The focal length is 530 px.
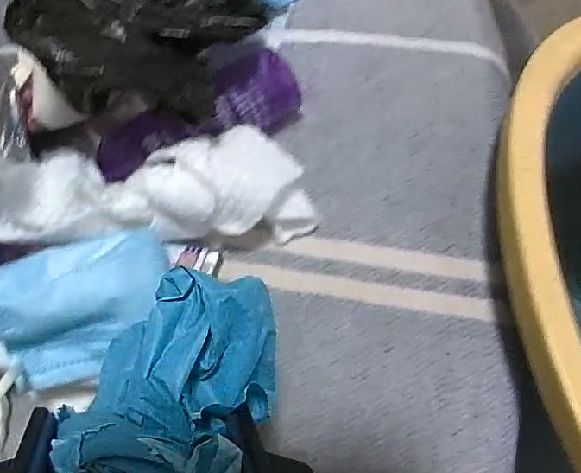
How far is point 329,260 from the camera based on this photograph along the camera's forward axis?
0.657 ft

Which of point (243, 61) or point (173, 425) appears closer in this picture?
point (173, 425)

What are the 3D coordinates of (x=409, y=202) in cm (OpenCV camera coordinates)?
(4.8, -1.4, 20.9)

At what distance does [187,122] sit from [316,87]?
80mm

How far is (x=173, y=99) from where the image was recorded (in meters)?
0.173

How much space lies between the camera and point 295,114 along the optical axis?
0.235 meters

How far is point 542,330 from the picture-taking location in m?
0.149

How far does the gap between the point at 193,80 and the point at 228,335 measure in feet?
0.320

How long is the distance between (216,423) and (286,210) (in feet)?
0.345

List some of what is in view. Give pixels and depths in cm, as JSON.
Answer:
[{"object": "crumpled teal wad", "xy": [168, 411], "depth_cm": 10.3}, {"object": "blue face mask", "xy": [56, 307], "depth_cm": 15.0}, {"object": "black bag", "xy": [134, 13], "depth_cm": 17.5}]

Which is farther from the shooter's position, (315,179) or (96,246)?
(315,179)

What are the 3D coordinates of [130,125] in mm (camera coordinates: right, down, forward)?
(-63, -46, 207)

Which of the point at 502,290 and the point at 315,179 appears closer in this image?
the point at 502,290

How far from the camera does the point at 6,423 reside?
0.174 m

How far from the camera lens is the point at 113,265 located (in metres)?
0.158

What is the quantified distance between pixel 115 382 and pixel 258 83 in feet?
0.463

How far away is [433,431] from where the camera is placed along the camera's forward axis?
0.168m

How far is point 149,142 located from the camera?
0.200 m
